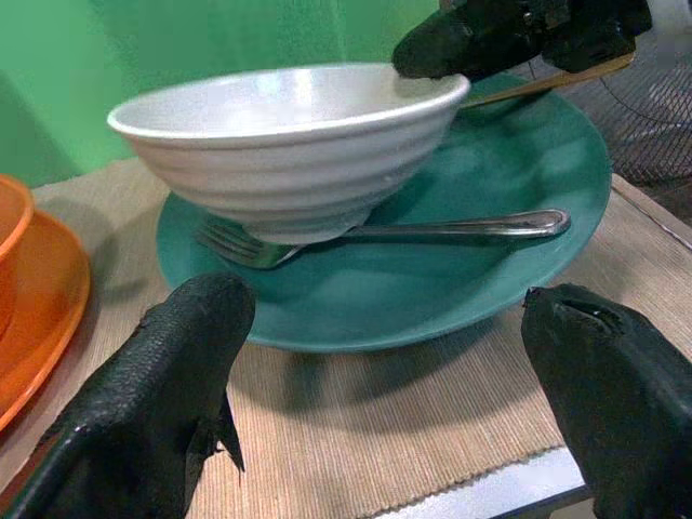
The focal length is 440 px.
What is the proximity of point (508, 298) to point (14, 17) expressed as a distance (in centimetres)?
35.2

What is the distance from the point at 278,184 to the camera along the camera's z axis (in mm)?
153

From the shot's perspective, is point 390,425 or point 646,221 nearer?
point 390,425

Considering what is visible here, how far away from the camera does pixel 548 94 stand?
22.7 centimetres

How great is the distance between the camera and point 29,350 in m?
0.203

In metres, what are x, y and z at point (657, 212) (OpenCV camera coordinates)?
(0.138, -0.021, 0.192)

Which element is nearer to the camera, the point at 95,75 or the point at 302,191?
the point at 302,191

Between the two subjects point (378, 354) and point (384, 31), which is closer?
point (378, 354)

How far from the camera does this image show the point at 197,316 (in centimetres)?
7.6

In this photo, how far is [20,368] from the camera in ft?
0.656

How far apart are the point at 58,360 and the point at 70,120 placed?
8.19 inches

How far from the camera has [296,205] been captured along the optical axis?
0.165m

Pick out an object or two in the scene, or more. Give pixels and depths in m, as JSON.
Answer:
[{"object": "white bowl", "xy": [291, 145], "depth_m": 0.139}, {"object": "teal plate", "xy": [519, 261], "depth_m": 0.166}, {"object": "fork", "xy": [434, 228], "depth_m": 0.193}]

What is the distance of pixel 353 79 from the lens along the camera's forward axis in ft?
0.820

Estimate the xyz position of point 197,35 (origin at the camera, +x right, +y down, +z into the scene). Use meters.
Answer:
(-0.110, -0.164, 0.315)

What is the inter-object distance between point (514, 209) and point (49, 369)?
224 millimetres

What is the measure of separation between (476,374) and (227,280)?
4.11 inches

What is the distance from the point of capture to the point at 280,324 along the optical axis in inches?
6.55
